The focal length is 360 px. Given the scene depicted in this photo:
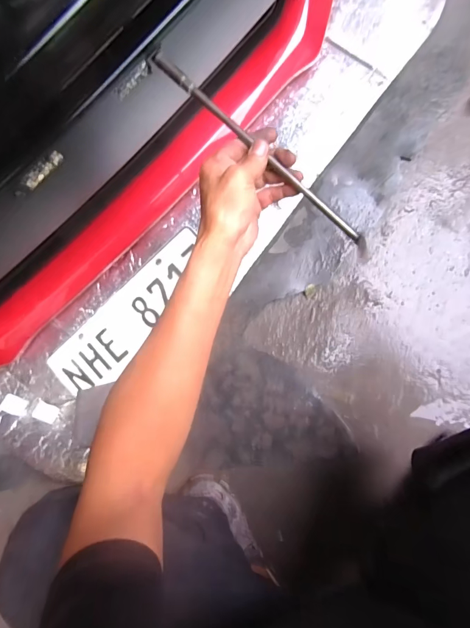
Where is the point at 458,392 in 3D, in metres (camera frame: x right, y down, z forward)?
(0.392, 0.138, 0.633)

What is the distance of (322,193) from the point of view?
0.665m

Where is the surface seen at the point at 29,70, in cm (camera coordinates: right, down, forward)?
(-18.2, -21.5, 31.8)

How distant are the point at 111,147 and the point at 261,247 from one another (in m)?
0.310

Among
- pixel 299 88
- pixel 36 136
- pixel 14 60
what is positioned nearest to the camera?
pixel 14 60

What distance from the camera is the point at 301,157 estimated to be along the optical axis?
26.48 inches

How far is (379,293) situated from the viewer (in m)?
0.661

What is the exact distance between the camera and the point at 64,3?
11.80 inches

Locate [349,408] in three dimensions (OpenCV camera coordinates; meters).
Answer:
(0.210, 0.173, 0.659)

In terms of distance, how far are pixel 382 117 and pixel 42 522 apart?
0.789 m

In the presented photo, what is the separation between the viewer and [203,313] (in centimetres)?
35.7

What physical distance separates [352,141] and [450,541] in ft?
2.063

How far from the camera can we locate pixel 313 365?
26.43 inches

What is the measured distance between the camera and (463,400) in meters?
0.629

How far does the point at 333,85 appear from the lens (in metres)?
0.680

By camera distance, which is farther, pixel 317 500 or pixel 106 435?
pixel 317 500

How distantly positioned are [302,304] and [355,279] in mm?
109

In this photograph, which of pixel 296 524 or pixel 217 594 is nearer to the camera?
pixel 217 594

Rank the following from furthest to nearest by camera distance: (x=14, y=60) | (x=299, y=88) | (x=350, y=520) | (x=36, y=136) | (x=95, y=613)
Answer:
(x=299, y=88) > (x=350, y=520) > (x=36, y=136) > (x=14, y=60) > (x=95, y=613)

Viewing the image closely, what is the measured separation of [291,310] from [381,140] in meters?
0.354

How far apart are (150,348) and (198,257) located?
9.9 centimetres

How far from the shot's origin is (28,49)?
30.6 centimetres

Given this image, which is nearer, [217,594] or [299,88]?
[217,594]
